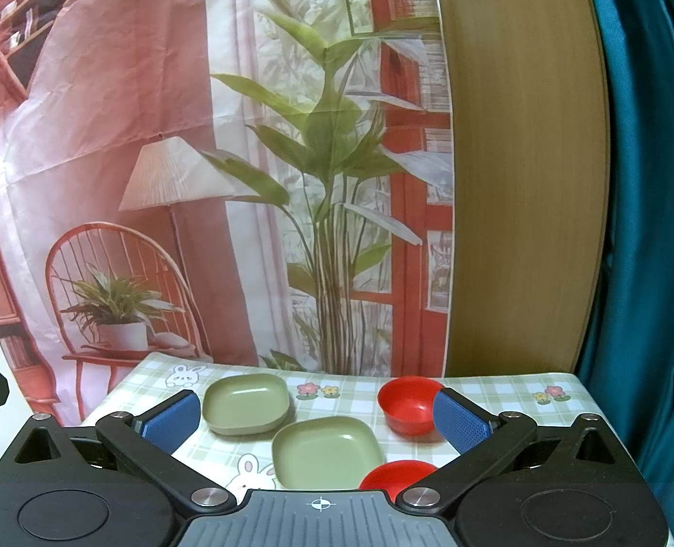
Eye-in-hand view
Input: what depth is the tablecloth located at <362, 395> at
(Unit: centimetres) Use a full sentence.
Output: The tablecloth located at <362, 395> sits 61.4 centimetres from the camera.
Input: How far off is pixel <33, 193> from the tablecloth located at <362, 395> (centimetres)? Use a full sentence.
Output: The 3D distance between the tablecloth located at <362, 395> and pixel <33, 193> comes to 83.7 centimetres.
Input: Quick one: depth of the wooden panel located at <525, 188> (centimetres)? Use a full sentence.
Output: The picture puts the wooden panel located at <525, 188> at a depth of 57.6 centimetres.
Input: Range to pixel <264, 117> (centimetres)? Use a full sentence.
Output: Pixel <264, 117> lies at roughly 55.0 centimetres from the camera.
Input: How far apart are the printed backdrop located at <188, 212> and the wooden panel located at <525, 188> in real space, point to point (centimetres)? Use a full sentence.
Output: The estimated distance from the wooden panel located at <525, 188> to the printed backdrop located at <188, 212> is 61.4 centimetres.
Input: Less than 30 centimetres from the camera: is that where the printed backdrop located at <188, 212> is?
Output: No
